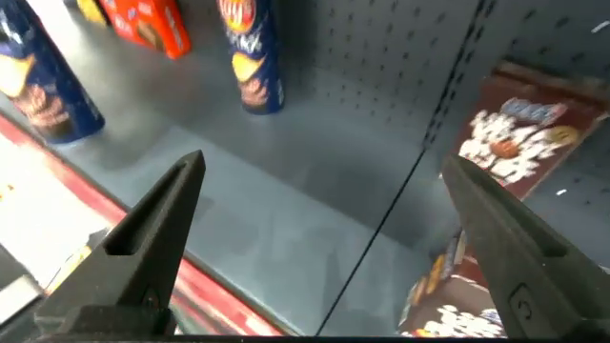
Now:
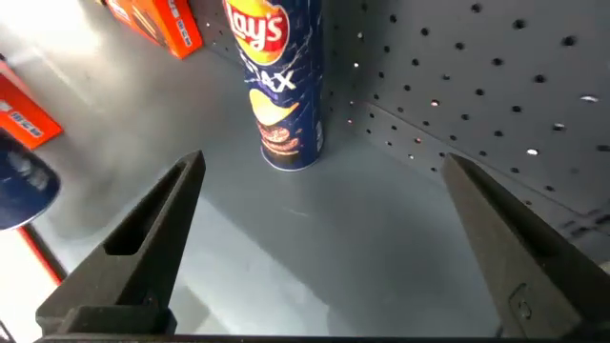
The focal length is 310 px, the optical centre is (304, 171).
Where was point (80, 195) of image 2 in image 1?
[110, 147]
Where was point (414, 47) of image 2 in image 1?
[329, 21]
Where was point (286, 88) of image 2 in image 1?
[256, 46]
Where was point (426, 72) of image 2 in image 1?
[339, 37]
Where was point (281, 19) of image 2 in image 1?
[251, 2]
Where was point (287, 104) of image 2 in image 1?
[258, 57]
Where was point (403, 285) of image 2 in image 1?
[341, 171]
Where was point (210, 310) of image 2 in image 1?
[214, 197]
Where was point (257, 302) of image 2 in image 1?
[246, 190]
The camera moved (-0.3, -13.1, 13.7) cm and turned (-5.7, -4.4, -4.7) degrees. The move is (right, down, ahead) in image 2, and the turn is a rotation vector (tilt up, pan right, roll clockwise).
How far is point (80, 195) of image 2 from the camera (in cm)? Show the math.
Same point in image 1: (110, 147)
Lens distortion: small
Without the rotation = (110, 147) rotated by (5.7, 4.4, 4.7) degrees = (143, 103)
Shift in y = 103 − 195 = -92 px
Pixels from centre = 103 − 171 = -68 px
Depth = (focal length × move down − pixels from centre × move ahead) ÷ shift = (310 × (-13.1) − (-68) × 13.7) ÷ (-92) = (-4061 − (-931.6)) ÷ (-92) = -3129.4 ÷ (-92) = 34.0 cm
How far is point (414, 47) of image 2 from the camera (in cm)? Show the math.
Same point in image 1: (329, 21)
Lens distortion: small
Without the rotation = (329, 21) rotated by (5.7, 4.4, 4.7) degrees = (370, -17)
Shift in y = -17 − 47 = -64 px
Pixels from centre = -17 − 171 = -188 px
Depth = (focal length × move down − pixels from centre × move ahead) ÷ shift = (310 × (-13.1) − (-188) × 13.7) ÷ (-64) = (-4061 − (-2575.6)) ÷ (-64) = -1485.4 ÷ (-64) = 23.2 cm
